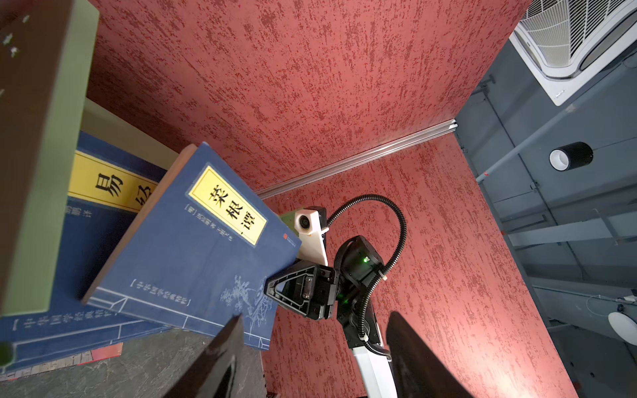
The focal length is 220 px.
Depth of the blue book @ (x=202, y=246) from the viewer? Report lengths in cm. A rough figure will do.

19 centimeters

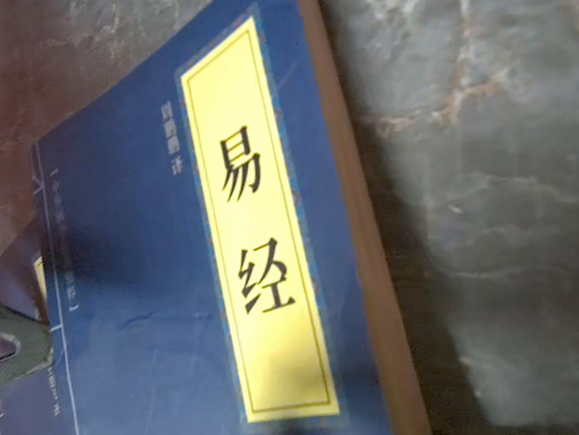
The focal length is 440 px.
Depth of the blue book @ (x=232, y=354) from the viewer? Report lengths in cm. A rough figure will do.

12 centimeters

